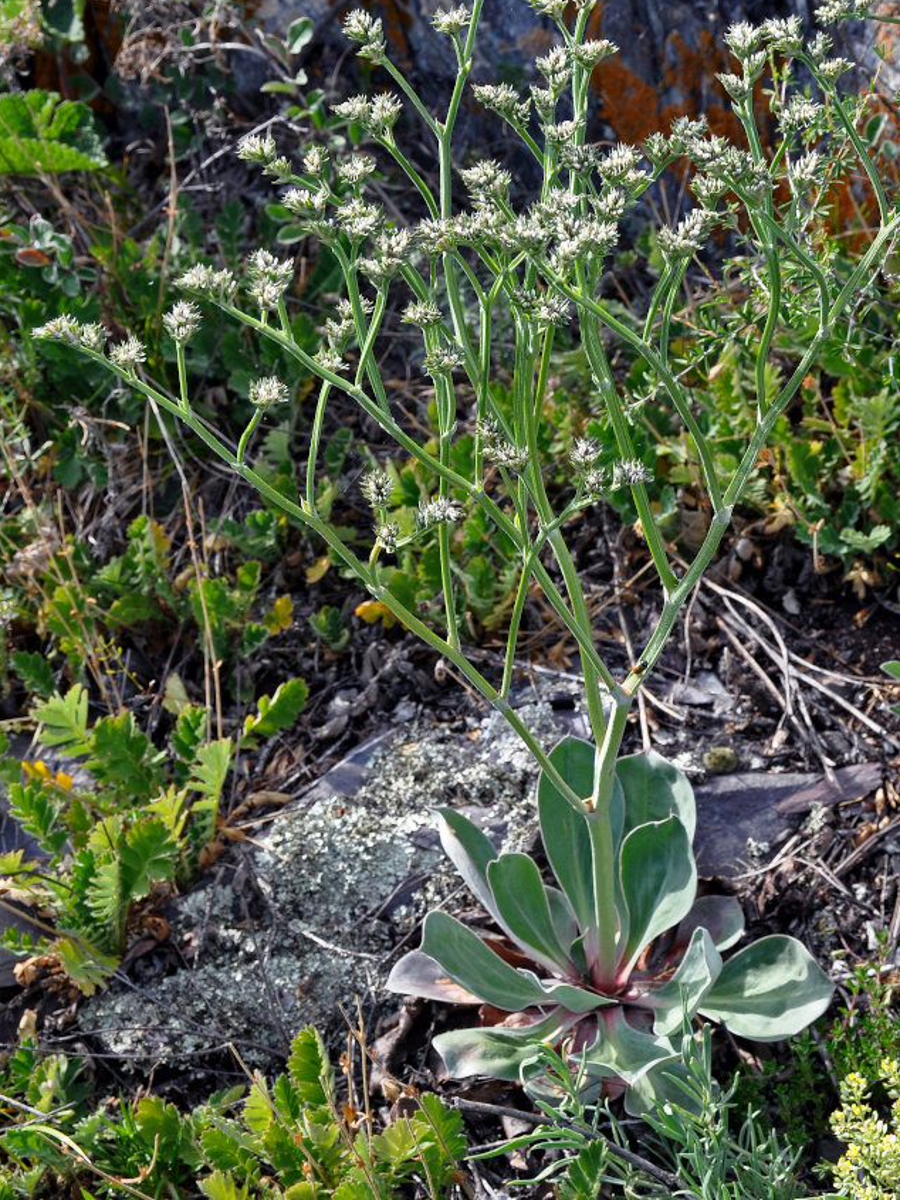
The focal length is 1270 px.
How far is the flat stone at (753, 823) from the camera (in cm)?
267.0
